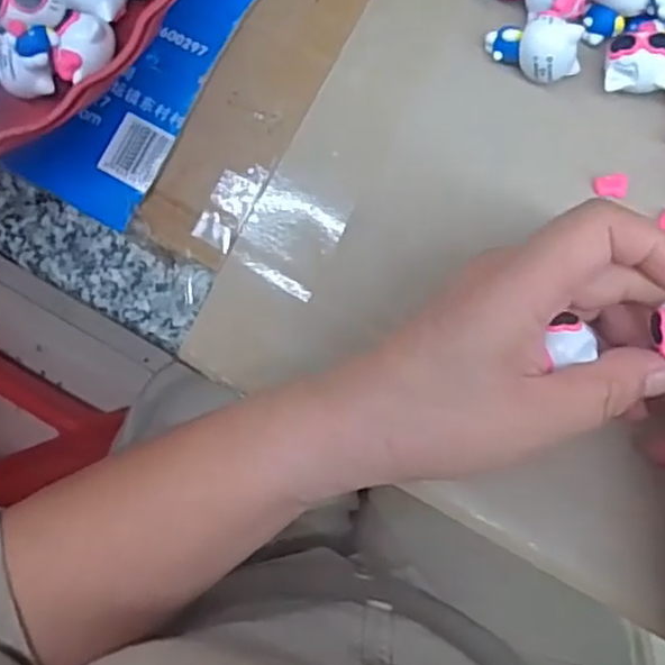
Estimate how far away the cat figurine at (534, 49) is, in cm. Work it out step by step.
Opposite edges: (484, 45), (580, 45)
Real size ≈ 3.7 cm
Size in pixels = 580 − 484 = 96 px
Focal length ≈ 740 px
Depth = focal length × real size ÷ size in pixels = 740 × 3.7 ÷ 96 = 28.5 cm
